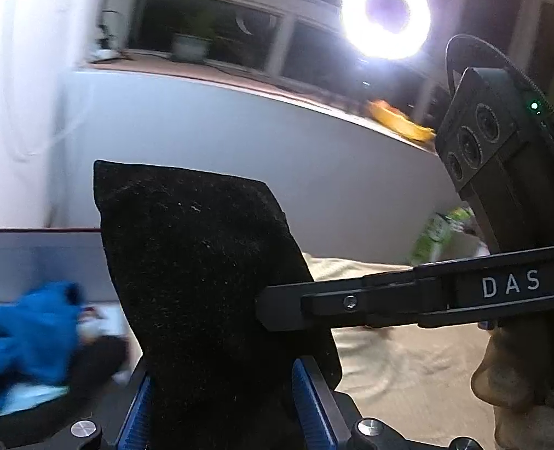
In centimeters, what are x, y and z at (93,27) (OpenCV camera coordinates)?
(-44.4, -54.2, 67.9)

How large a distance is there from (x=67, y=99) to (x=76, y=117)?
0.157ft

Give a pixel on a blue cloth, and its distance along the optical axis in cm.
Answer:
(26, 340), 18.9 cm

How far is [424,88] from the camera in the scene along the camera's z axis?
168.1 centimetres

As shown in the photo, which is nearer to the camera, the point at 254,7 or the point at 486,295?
the point at 486,295

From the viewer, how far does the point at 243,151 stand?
2.543 ft

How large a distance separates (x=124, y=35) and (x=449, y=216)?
138.6 centimetres

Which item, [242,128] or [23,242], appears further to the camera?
[242,128]

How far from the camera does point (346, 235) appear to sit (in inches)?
40.14

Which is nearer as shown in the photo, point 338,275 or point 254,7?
point 338,275

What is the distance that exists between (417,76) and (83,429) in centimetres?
199.2

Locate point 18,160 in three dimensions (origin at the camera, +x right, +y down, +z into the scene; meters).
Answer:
(-0.360, -0.109, 0.375)

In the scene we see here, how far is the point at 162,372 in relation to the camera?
0.366 ft

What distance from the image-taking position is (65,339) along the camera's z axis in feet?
0.689

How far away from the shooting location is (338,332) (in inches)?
17.41

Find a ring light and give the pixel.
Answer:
[387,17]

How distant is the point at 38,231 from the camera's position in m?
0.253

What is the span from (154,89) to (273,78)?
88.1 centimetres

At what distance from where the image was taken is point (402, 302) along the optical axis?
103mm
